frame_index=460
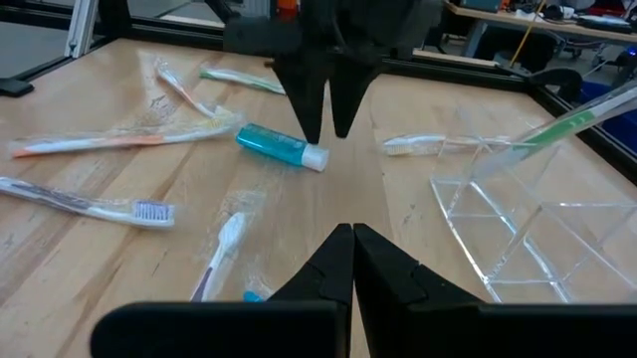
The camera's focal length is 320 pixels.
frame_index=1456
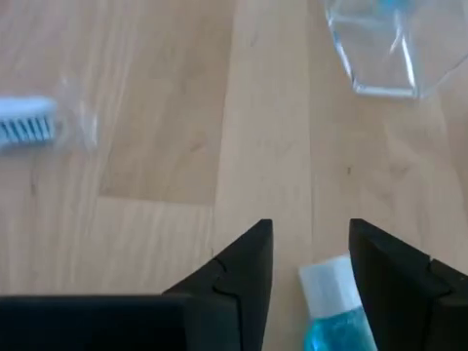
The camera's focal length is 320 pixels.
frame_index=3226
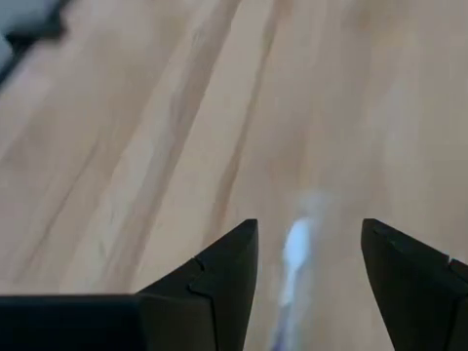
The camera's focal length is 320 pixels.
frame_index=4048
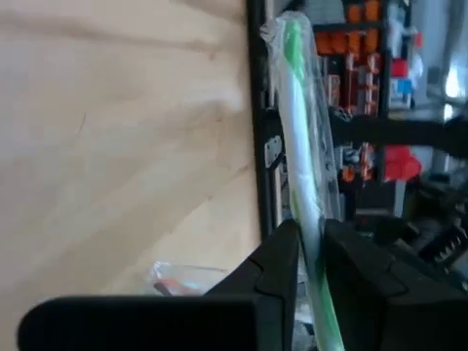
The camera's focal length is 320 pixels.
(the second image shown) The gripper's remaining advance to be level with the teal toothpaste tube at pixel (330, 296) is 5 mm.
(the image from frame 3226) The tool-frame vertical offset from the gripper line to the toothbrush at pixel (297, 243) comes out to 61 mm down.
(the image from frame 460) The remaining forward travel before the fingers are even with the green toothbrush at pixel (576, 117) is 129 mm.
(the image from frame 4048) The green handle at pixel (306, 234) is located 8 mm from the end effector's fingertips.
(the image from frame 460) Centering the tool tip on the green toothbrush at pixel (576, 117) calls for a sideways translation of 169 mm right.
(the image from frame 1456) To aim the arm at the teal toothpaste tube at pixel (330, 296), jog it 9 mm right and 33 mm down.
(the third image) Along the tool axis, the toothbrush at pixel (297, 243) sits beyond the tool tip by 88 mm.
